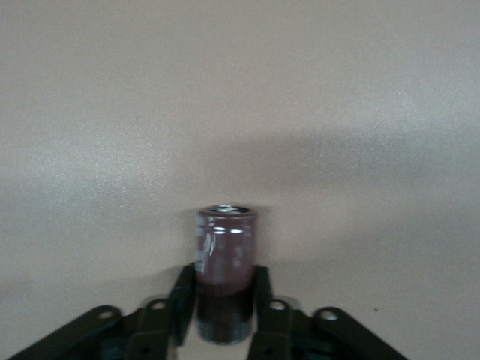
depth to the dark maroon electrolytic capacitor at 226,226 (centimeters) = 13.4
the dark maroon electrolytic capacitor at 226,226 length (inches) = 2.6
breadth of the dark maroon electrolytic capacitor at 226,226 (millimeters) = 28
